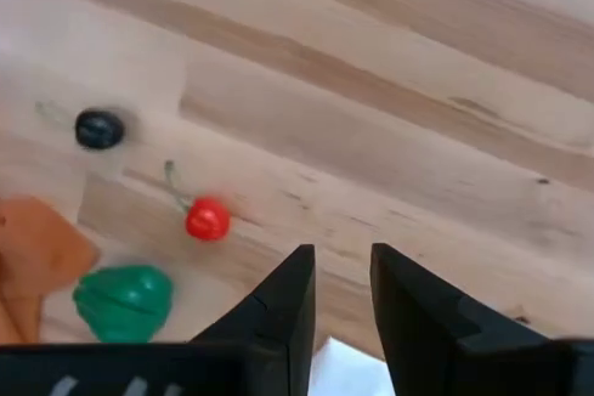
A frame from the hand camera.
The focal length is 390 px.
Q: which way to nudge the arm for the cherry at pixel (x=207, y=220), left or right
A: My answer: left.
Q: What's the approach-axis offset to the cherry at pixel (x=207, y=220) from the fingertips?
A: Something like 11.0 cm.
